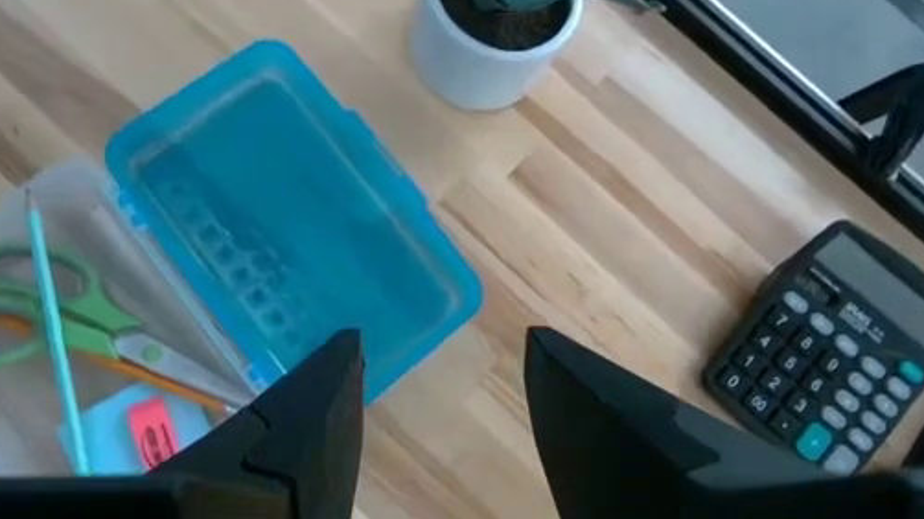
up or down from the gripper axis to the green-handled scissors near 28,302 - down
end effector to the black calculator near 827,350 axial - 24.9 cm
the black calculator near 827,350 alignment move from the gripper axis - right: 27.5 cm and down: 14.3 cm
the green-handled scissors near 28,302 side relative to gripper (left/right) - left
